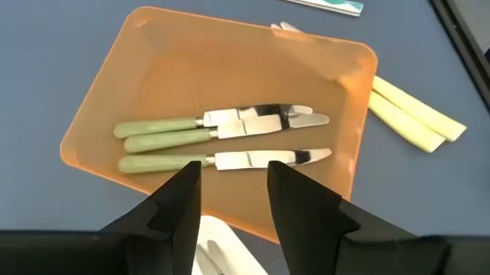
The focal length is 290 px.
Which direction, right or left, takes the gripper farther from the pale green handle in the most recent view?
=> right
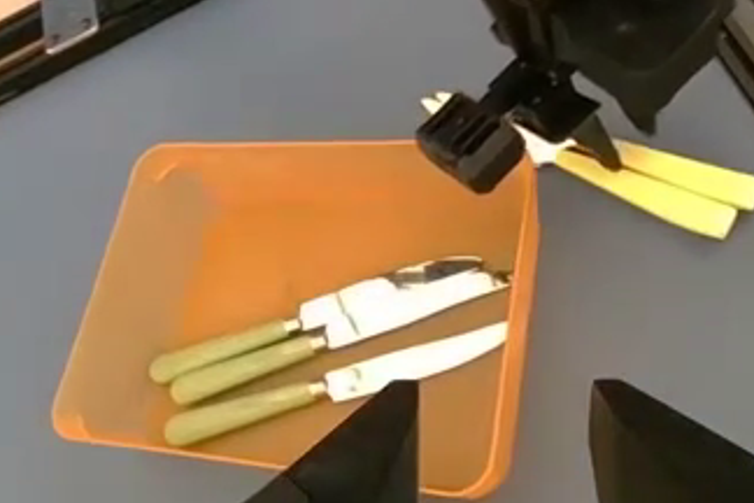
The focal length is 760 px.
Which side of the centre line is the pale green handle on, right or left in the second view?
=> left
